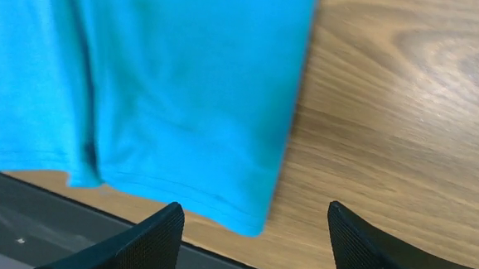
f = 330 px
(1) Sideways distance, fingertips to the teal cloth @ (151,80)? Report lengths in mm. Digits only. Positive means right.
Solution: -56
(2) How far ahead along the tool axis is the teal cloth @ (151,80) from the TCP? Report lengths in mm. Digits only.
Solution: 67
